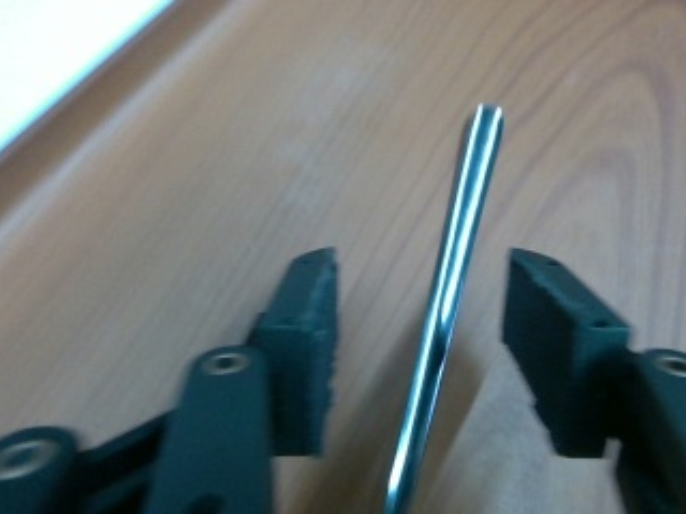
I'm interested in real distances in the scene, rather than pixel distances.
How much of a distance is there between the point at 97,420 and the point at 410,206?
0.10 m

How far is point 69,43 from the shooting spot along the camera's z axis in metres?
0.16

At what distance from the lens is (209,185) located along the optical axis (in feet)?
0.45

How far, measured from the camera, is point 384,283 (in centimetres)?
12.6

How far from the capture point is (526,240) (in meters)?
0.13

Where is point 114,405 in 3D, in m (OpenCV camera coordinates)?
(-0.053, 0.035, 0.112)

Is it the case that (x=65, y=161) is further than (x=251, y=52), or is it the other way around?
(x=251, y=52)

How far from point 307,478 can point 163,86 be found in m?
0.12

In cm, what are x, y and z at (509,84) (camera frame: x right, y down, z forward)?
(5.8, -6.0, 15.7)

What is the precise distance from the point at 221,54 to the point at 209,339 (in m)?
0.10

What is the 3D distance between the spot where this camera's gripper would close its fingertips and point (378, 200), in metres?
0.04

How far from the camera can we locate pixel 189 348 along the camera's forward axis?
0.12 metres

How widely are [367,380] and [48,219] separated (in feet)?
0.31

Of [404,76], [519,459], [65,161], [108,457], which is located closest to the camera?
[108,457]

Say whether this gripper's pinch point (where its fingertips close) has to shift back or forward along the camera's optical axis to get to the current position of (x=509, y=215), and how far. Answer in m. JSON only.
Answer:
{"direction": "forward", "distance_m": 0.023}

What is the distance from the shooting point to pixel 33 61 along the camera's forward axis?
157mm

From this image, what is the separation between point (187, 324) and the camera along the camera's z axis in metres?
0.12

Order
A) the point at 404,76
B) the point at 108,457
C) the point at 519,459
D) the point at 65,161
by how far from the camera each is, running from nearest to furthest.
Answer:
the point at 108,457, the point at 519,459, the point at 65,161, the point at 404,76

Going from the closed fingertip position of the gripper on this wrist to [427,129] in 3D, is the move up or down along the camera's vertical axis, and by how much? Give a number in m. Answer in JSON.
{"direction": "up", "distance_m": 0.048}

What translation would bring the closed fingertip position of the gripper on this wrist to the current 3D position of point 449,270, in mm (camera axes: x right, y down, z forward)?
(11, -4, 16)

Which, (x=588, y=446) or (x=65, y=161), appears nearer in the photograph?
(x=588, y=446)

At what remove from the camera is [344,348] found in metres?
0.12

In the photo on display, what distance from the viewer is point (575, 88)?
0.515ft

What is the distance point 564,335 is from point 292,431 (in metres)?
0.05

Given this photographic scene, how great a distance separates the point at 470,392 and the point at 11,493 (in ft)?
0.30

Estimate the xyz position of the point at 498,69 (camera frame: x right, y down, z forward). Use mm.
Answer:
(55, -66, 159)

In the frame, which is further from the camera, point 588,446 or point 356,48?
point 356,48
